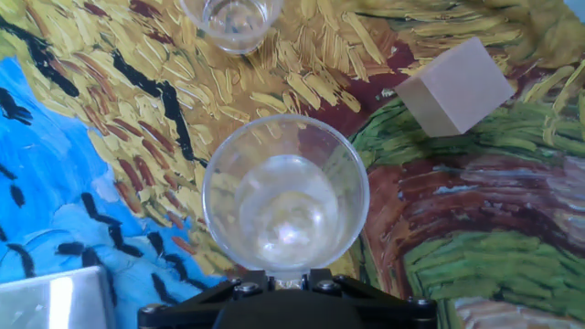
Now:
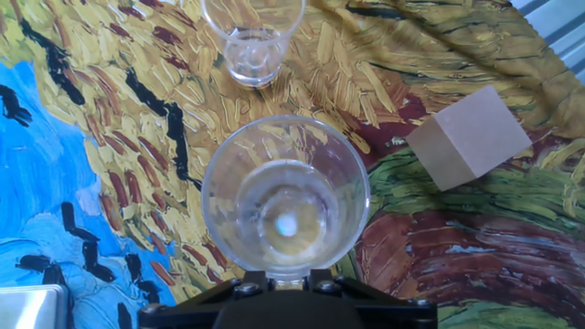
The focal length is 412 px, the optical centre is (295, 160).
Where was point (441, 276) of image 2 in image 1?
[429, 214]
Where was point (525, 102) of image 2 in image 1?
[511, 37]
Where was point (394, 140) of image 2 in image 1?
[384, 92]
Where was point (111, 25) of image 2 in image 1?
[85, 4]
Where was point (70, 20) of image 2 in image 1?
[42, 5]
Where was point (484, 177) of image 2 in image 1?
hidden
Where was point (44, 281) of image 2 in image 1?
[83, 263]
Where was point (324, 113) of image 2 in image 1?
[313, 76]
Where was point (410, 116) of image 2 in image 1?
[399, 65]
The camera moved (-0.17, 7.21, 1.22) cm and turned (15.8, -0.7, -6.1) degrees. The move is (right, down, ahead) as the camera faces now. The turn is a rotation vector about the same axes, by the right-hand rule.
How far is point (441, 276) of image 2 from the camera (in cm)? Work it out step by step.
Match in image 1: (429, 214)
Lens distortion: small
Without the rotation = (429, 214) rotated by (-15.8, 0.7, 6.1) degrees = (433, 354)
Shift in y = 354 − 276 = 78 px
Pixels from centre = 354 − 160 = 194 px
Depth = (focal length × move down − pixels from centre × move ahead) ÷ shift = (412 × 7.21 − 194 × 1.22) ÷ 78 = (2970.52 − 236.68) ÷ 78 = 2733.84 ÷ 78 = 35.0 cm
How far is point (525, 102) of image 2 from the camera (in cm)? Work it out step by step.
Match in image 1: (511, 37)
Lens distortion: small
Without the rotation = (511, 37) rotated by (-15.8, 0.7, 6.1) degrees = (515, 176)
Shift in y = 176 − 102 = 74 px
Pixels from centre = 176 − 160 = 16 px
Depth = (focal length × move down − pixels from centre × move ahead) ÷ shift = (412 × 7.21 − 16 × 1.22) ÷ 74 = (2970.52 − 19.52) ÷ 74 = 2951 ÷ 74 = 39.9 cm
